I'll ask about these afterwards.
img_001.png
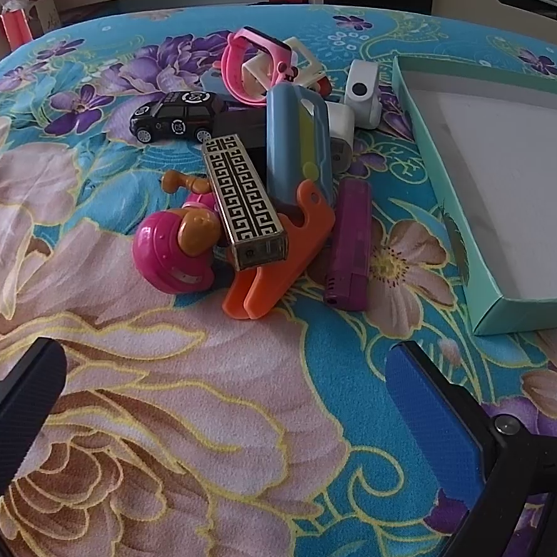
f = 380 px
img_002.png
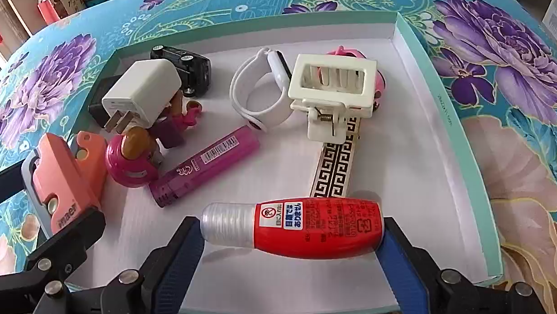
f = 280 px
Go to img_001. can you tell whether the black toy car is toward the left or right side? left
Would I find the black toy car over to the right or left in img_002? left
